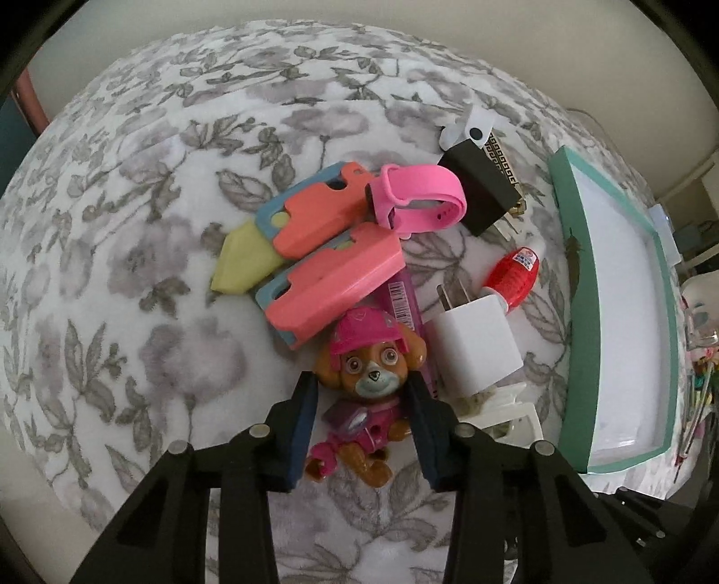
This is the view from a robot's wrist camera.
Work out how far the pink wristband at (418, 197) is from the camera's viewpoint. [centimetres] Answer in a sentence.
The distance between the lens and the pink wristband at (418, 197) is 10.8 cm.
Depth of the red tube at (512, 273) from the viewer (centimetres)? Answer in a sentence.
From the viewpoint of this photo, the red tube at (512, 273) is 14.5 cm away.
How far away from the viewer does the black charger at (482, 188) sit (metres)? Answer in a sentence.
The range from the camera to the black charger at (482, 188) is 0.138 m.
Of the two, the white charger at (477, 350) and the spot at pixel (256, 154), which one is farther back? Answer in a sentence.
In terms of distance to the camera, between the white charger at (477, 350) and the spot at pixel (256, 154) the larger belongs to the spot at pixel (256, 154).
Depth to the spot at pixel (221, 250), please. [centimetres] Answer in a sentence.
Measured from the camera, the spot at pixel (221, 250) is 13.6 cm away.
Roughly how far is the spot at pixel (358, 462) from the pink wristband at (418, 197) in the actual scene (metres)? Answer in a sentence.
A string stretched from the spot at pixel (358, 462) to the pink wristband at (418, 197) would measure 0.114 m.
